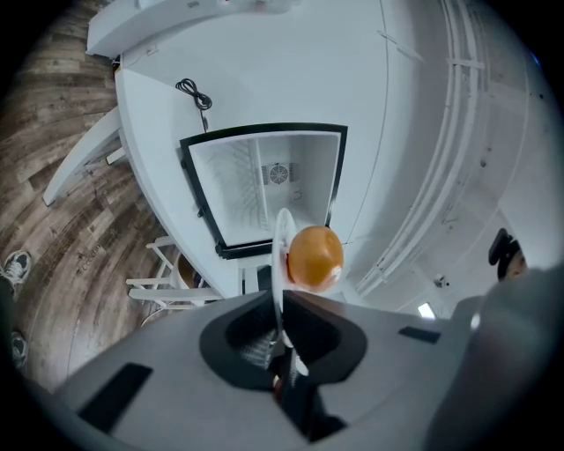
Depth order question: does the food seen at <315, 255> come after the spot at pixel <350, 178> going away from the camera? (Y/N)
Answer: N.
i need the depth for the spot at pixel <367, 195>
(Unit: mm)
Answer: 1360 millimeters.
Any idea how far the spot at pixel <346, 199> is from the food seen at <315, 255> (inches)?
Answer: 55.8 inches.
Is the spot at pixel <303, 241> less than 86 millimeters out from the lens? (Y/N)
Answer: N.
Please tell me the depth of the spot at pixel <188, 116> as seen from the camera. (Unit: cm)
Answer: 30.5 centimeters.
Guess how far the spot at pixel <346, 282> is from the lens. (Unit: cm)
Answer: 288.0 centimeters.
